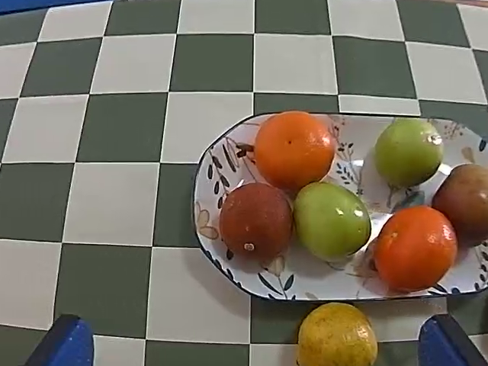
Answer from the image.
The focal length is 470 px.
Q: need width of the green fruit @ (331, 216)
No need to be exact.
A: The real-world width of the green fruit @ (331, 216) is close to 52 millimeters.
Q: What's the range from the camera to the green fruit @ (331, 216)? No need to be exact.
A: The green fruit @ (331, 216) lies at roughly 317 millimeters from the camera.
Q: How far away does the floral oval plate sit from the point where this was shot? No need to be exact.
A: The floral oval plate sits 346 millimeters from the camera.
